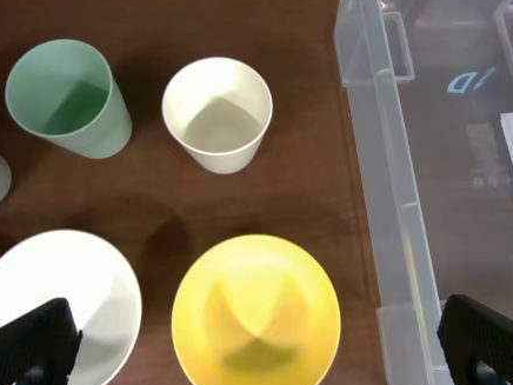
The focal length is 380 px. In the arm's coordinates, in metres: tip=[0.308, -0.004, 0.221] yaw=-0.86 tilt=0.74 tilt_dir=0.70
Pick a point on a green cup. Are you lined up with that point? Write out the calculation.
Green cup: at (64, 98)
Spot straight below the gripper: (258, 301)
Offset right in the image ≈ -0.168 m
Offset up in the image ≈ 0.166 m
Image right, in the arm's axes = (cos(yaw), sin(yaw)) = (cos(-0.86), sin(-0.86)) = (0.652, -0.758)
Image up, in the arm's axes = (-sin(yaw), cos(yaw)) = (0.758, 0.652)
Move = offset right × image right + offset up × image up = -0.168 × (0.652, -0.758) + 0.166 × (0.758, 0.652) = (0.016, 0.236) m
Goal = tip + move = (0.308, -0.004) + (0.016, 0.236) = (0.324, 0.232) m
Length of the move = √(0.016² + 0.236²) = 0.237 m
Lined up (within 0.02 m)? 0.237 ≥ 0.02, so no
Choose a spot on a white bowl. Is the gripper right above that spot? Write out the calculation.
White bowl: at (64, 264)
Spot straight below the gripper: (258, 301)
Offset right in the image ≈ -0.154 m
Offset up in the image ≈ 0.027 m
Image right, in the arm's axes = (cos(yaw), sin(yaw)) = (cos(-0.86), sin(-0.86)) = (0.652, -0.758)
Image up, in the arm's axes = (-sin(yaw), cos(yaw)) = (0.758, 0.652)
Move = offset right × image right + offset up × image up = -0.154 × (0.652, -0.758) + 0.027 × (0.758, 0.652) = (-0.080, 0.134) m
Goal = tip + move = (0.308, -0.004) + (-0.080, 0.134) = (0.228, 0.130) m
Length of the move = √((-0.080)² + 0.134²) = 0.156 m
Lined up (within 0.02 m)? 0.156 ≥ 0.02, so no
